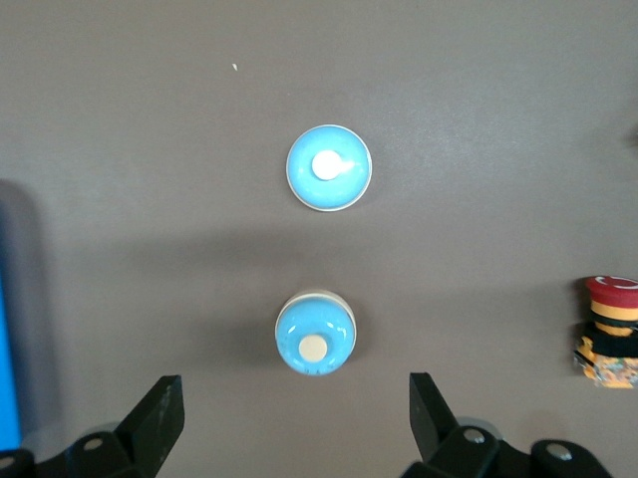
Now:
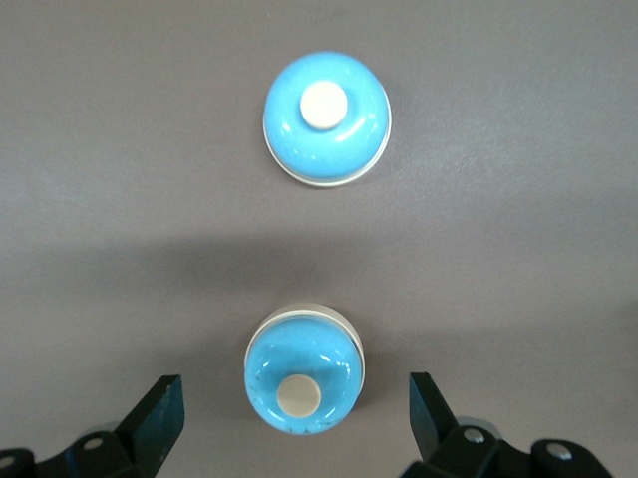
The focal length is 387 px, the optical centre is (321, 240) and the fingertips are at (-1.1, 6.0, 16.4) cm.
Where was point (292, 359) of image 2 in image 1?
[309, 325]
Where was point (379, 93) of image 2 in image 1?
[363, 153]
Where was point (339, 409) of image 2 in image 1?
[339, 357]
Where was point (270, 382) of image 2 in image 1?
[294, 340]
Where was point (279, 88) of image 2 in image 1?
[298, 151]
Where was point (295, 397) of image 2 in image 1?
[311, 349]
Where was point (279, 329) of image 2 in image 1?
[299, 306]
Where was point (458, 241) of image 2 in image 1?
[419, 246]
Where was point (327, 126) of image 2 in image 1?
[329, 178]
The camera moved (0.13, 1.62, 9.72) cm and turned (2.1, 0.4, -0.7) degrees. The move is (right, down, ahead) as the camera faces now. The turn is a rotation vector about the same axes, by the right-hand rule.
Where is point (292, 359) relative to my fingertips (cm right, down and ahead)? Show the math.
In image 1: (309, 325)
Lens distortion: small
Corrected for the turn = (309, 325) rotated by (-2.1, -0.4, 0.7) degrees = (305, 340)
Parallax in y = 340 - 359 = -19 px
Pixels from centre = 340 - 240 = 100 px
Depth = (focal length · move down - pixels from centre · move ahead) / parallax = (387 · 1.62 - 100 · 9.72) / (-19) = (626.94 - 972) / (-19) = -345.06 / (-19) = 18.2 cm
Right of the camera = (x - centre x) · depth / focal length = (292 - 321) · 18.2 / 387 = -1.4 cm
Down from the camera = (y - centre y) · depth / focal length = (359 - 240) · 18.2 / 387 = 5.6 cm
From the fingertips = (right, down, depth) - fingertips = (-1.4, 5.6, 18.2) - (-1.1, 6.0, 16.4) = (-0.3, -0.4, 1.8) cm
Would closing now pinch that exact spot? no
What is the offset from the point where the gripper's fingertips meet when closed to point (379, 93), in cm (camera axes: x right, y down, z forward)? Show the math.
In image 1: (363, 153)
Lens distortion: small
Corrected for the turn = (363, 153) rotated by (-2.1, -0.4, 0.7) degrees = (361, 168)
Parallax in y = 168 - 93 = 75 px
Pixels from centre = 168 - 240 = -72 px
Depth = (focal length · move down - pixels from centre · move ahead) / parallax = (387 · 1.62 - (-72) · 9.72) / 75 = (626.94 - (-699.84)) / 75 = 1326.78 / 75 = 17.7 cm
Right of the camera = (x - centre x) · depth / focal length = (379 - 321) · 17.7 / 387 = 2.7 cm
Down from the camera = (y - centre y) · depth / focal length = (93 - 240) · 17.7 / 387 = -6.7 cm
From the fingertips = (right, down, depth) - fingertips = (2.7, -6.7, 17.7) - (-1.1, 6.0, 16.4) = (3.8, -12.7, 1.3) cm
Would closing now pinch that exact spot? no
